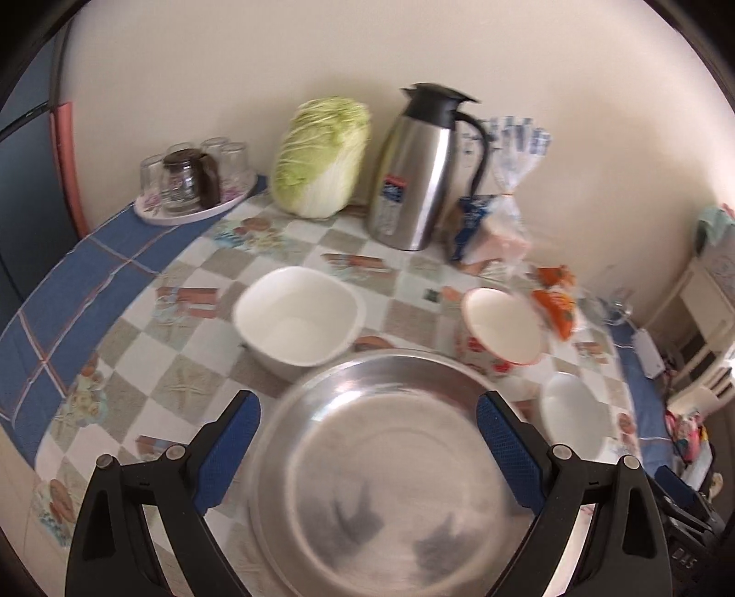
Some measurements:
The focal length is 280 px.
Could you check if the white squarish bowl at (299, 317) is closer to the camera than 21 cm?
A. Yes
B. No
B
Which one is closer up, the strawberry-patterned bowl at (503, 329) or the wide steel basin at (386, 469)?
A. the wide steel basin
B. the strawberry-patterned bowl
A
Kindly provide the distance between the steel thermos jug at (423, 170) and the strawberry-patterned bowl at (503, 329).
A. 134.0 cm
B. 25.1 cm
C. 43.8 cm
D. 76.6 cm
B
Give the depth of the cabbage at (322, 156) relative to the camera.
A. 63.2 cm
B. 20.1 cm
C. 11.3 cm
D. 35.6 cm
D
Please give distance of the white squarish bowl at (299, 317) from the wide steel basin at (386, 469).
A. 19.3 cm
B. 29.4 cm
A
please estimate depth for the pale round bowl at (577, 420)
A. 25.4 cm
B. 17.4 cm
C. 37.2 cm
D. 54.4 cm
A
